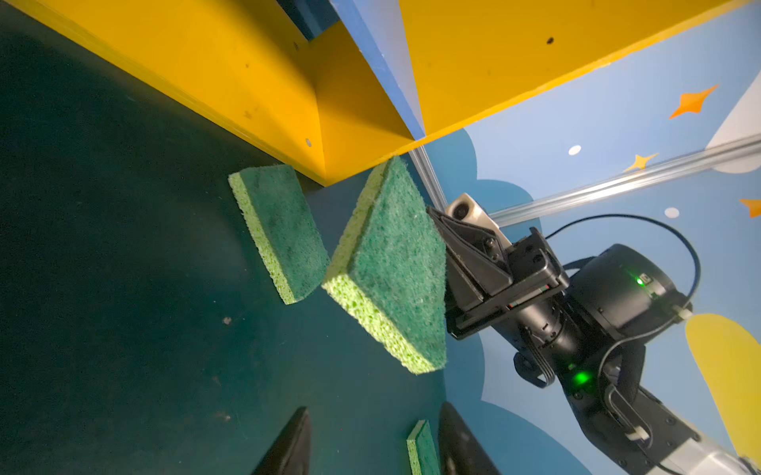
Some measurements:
(1) Estimate how far from the lens the green sponge @ (391, 267) is. (Unit: inches)
Solution: 4.4 inches.
(2) How far to the left or right of where the gripper is pointing is the green sponge @ (391, 267) in inches?
Solution: Right by 0.3 inches.
(3) Determine the vertical component, in the gripper camera image, of the green sponge @ (391, 267)'s offset from the gripper's pointing line. (Unit: inches)
Solution: Up by 1.4 inches.
